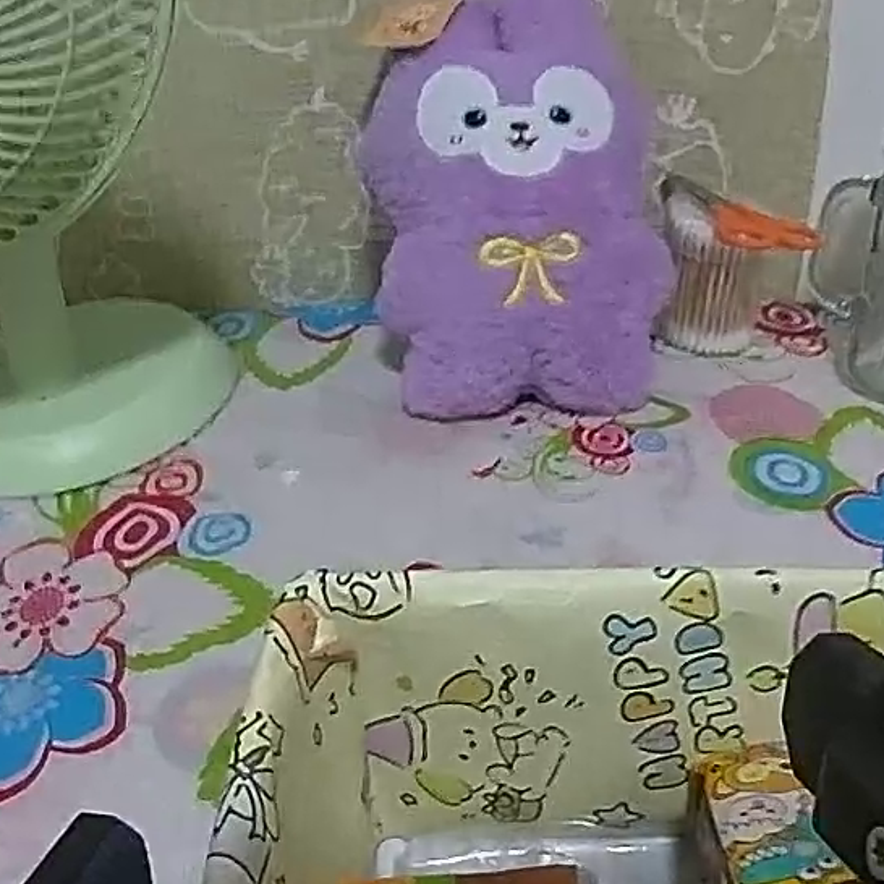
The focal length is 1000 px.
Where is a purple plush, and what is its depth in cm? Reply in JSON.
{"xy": [505, 136], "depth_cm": 42.9}
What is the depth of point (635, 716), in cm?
23.3
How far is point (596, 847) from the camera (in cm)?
25.9
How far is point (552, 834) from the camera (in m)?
0.257
